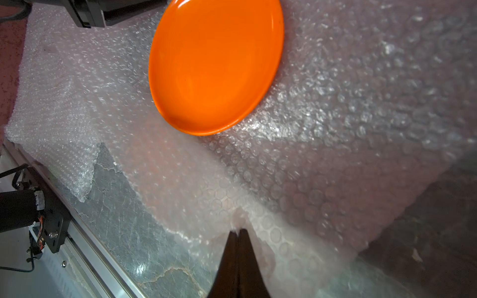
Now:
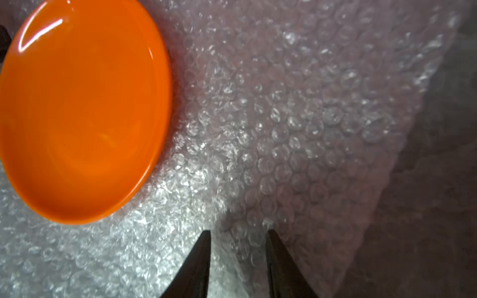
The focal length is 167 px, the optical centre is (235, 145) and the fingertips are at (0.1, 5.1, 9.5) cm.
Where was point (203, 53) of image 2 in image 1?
[310, 42]
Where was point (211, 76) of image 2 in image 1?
[310, 62]
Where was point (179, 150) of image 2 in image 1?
[267, 109]
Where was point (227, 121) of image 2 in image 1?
[312, 100]
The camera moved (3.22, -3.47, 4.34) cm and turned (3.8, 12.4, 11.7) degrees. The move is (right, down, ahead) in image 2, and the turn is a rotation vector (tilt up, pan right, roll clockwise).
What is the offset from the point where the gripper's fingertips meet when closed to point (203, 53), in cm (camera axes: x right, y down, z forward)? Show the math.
Match in image 1: (310, 42)
Lens distortion: small
Without the rotation = (310, 42) rotated by (-3.8, -12.4, -11.7) degrees = (249, 54)
Parallax in x = 249 - 203 = 46 px
Pixels from centre = 249 - 235 = 14 px
Depth = (focal length * move right - pixels from centre * move ahead) / parallax = (167 * 3.22 - 14 * 4.34) / 46 = (537.74 - 60.76) / 46 = 476.98 / 46 = 10.4 cm
Right of the camera ≈ -2.0 cm
Down from the camera ≈ -5.4 cm
From the fingertips = (right, down, depth) - fingertips = (-2.0, -5.4, 10.4) - (0.1, 5.1, 9.5) = (-2.1, -10.5, 0.9) cm
Is that point where the fingertips would close? no
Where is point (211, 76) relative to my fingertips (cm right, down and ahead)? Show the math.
Match in image 1: (310, 62)
Lens distortion: small
Without the rotation = (310, 62) rotated by (-3.8, -12.4, -11.7) degrees = (253, 71)
Parallax in x = 253 - 211 = 42 px
Pixels from centre = 253 - 235 = 18 px
Depth = (focal length * move right - pixels from centre * move ahead) / parallax = (167 * 3.22 - 18 * 4.34) / 42 = (537.74 - 78.12) / 42 = 459.62 / 42 = 10.9 cm
Right of the camera ≈ -1.6 cm
Down from the camera ≈ -4.3 cm
From the fingertips = (right, down, depth) - fingertips = (-1.6, -4.3, 10.9) - (0.1, 5.1, 9.5) = (-1.7, -9.4, 1.4) cm
Is that point where the fingertips would close? no
